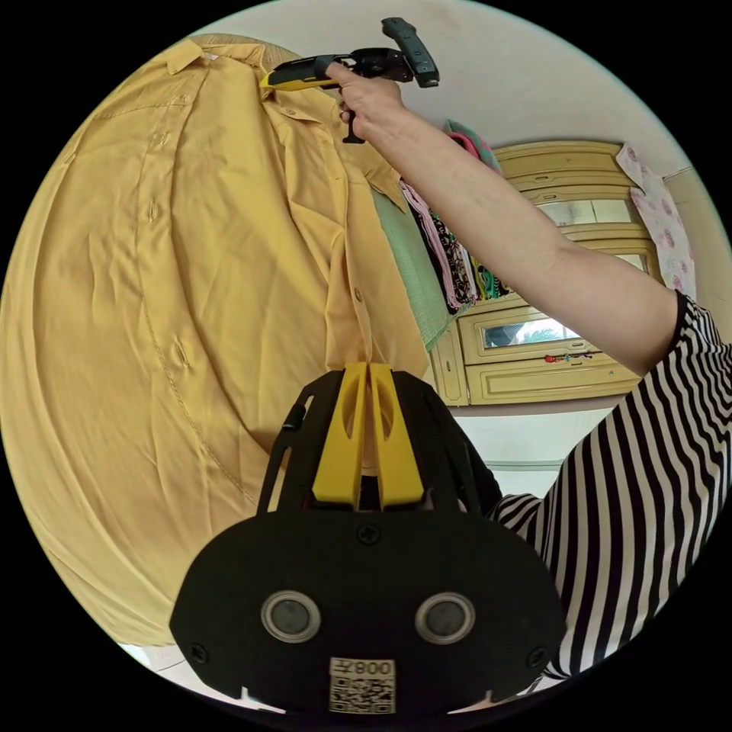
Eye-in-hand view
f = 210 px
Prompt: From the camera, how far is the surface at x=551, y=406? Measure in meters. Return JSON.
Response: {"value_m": 1.41}

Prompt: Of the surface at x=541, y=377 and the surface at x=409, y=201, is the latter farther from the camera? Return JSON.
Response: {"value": false}

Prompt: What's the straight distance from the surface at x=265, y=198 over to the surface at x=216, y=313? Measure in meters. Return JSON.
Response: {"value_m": 0.14}

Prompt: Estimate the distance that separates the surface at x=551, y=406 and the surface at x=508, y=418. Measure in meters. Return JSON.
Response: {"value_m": 0.41}

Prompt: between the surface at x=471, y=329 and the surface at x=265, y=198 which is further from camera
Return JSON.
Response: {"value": "surface at x=471, y=329"}

